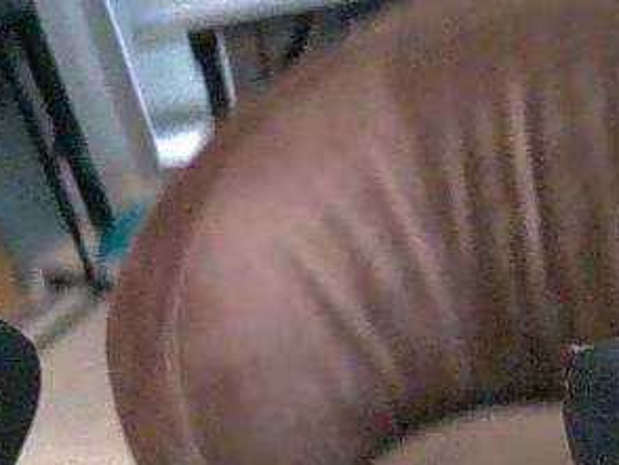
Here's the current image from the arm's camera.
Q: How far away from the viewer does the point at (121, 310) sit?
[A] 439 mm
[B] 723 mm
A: [B] 723 mm
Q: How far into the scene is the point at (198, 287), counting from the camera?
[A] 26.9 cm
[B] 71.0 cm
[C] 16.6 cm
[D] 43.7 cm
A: [B] 71.0 cm
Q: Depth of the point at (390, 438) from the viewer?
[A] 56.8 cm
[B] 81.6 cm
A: [B] 81.6 cm
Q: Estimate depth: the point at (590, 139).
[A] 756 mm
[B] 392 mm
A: [A] 756 mm
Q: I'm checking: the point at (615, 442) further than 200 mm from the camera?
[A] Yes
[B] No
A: [B] No
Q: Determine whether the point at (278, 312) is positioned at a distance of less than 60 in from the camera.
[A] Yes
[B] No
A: [A] Yes
